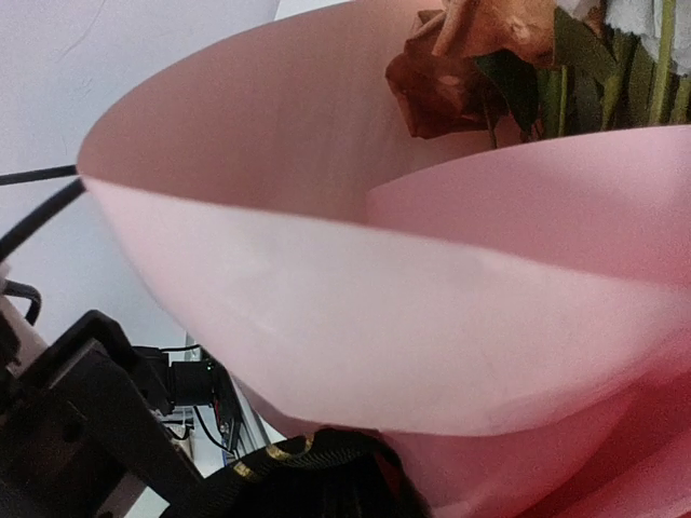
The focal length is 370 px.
I want to know how far point <92, 327> is from the camera. [inches]
Answer:
4.5
I want to know how far point <395, 476> is from the camera. [inches]
Answer:
2.7
I want to know how far point <314, 465> is from the camera. [inches]
Answer:
2.8
I want to know how far point <371, 458> is from the camera. [inches]
Answer:
2.9
I want to know how far point <174, 395> is from the camera. [inches]
Answer:
17.0
I want to know how far point <85, 207> is from the camera. [inches]
Answer:
18.5
Check whether the distance from the camera to point <72, 364> is below 2 inches.
Answer:
no
